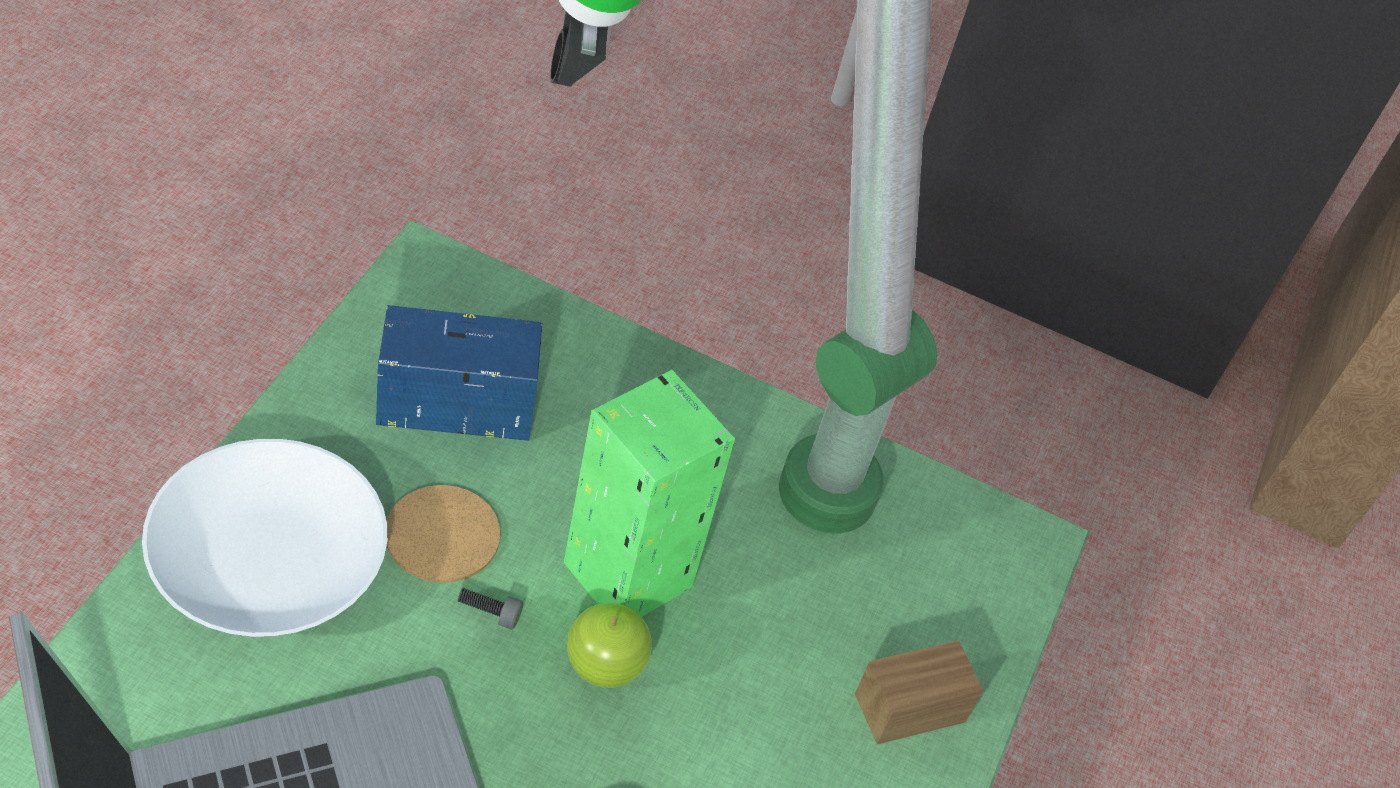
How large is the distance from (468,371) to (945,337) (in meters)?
1.209

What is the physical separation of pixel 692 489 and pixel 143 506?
1064 millimetres

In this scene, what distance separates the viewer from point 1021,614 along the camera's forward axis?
140.9 cm

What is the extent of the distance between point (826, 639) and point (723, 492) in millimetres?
152

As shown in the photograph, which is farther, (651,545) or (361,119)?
(361,119)

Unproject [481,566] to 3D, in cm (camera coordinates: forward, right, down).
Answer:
(135.2, -16.6, 13.1)

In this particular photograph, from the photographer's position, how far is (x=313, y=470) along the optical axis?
1.363 metres

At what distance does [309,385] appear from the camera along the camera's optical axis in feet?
4.719

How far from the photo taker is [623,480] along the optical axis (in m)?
1.230

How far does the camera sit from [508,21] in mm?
2734

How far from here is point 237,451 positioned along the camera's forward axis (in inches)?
53.21

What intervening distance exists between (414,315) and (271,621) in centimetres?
26.7

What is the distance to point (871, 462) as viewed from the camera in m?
1.437

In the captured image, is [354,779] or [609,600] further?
[609,600]

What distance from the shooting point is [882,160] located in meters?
1.185

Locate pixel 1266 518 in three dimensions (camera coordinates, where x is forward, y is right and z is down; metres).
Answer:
(2.351, 0.748, 0.164)

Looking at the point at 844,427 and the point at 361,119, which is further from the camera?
the point at 361,119
